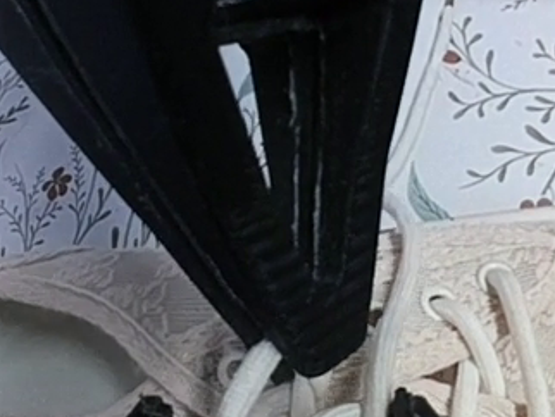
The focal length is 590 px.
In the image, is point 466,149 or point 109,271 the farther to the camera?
point 466,149

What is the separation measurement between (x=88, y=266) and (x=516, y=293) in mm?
97

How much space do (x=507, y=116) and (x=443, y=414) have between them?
0.13m

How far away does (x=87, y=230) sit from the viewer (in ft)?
0.72

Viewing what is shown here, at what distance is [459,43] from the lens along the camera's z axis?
0.23 metres

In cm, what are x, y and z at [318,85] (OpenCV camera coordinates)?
(0.7, -2.1, 9.6)

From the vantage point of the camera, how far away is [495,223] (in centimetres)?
13.9

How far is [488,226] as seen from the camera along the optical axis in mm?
138

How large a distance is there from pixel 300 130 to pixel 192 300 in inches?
1.83

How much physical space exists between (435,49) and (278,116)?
0.475 feet

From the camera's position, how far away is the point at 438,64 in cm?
22.3

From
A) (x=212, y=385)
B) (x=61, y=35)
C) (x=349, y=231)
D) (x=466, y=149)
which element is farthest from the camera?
(x=466, y=149)

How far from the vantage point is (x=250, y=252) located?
82 mm

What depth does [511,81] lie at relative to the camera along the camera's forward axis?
21.3cm

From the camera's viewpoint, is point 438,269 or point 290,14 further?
point 438,269

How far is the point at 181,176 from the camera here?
0.08 metres

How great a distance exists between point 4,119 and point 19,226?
6.3 cm

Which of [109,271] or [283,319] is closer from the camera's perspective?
[283,319]

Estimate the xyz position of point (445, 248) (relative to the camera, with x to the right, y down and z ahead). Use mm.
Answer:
(39, 10, 135)

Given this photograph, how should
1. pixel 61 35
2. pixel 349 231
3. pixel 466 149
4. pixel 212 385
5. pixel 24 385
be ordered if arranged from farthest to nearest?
pixel 466 149, pixel 24 385, pixel 212 385, pixel 349 231, pixel 61 35

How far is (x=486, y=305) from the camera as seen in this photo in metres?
0.13

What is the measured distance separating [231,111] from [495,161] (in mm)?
151

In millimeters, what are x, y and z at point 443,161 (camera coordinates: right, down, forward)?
(59, -16, 203)
